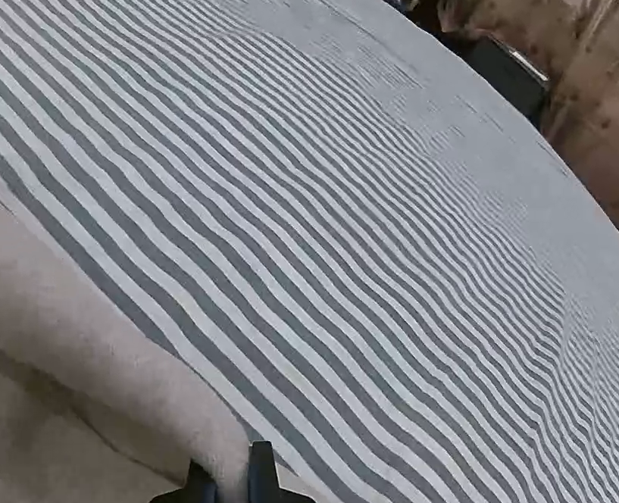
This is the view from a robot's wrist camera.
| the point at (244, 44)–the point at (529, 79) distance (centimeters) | 264.1 |
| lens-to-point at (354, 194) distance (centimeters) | 39.3 |
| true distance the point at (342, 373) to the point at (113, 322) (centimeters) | 16.0 |
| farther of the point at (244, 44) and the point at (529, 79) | point at (529, 79) |
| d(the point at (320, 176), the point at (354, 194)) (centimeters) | 3.4 |
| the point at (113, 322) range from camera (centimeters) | 13.8 |
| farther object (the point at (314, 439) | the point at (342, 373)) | point at (342, 373) |
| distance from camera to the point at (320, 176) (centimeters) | 38.4 |
